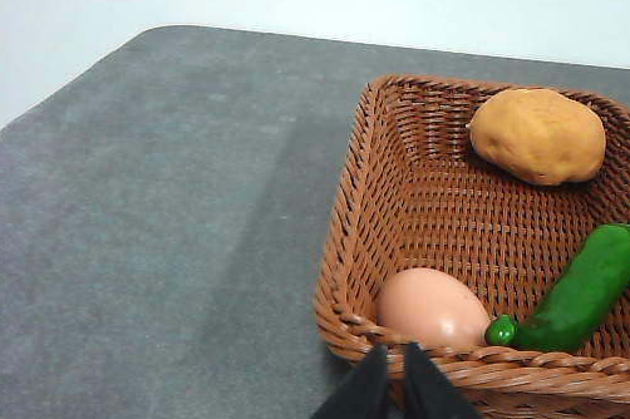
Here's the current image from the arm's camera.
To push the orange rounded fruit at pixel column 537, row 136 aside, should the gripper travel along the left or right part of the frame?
right

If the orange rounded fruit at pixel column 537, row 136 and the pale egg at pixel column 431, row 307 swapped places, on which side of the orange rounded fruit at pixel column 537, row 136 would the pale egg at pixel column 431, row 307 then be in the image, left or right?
right

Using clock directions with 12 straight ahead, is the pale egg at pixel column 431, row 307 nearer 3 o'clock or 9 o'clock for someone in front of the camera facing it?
9 o'clock

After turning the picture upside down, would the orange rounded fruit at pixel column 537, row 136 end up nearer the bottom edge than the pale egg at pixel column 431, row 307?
yes

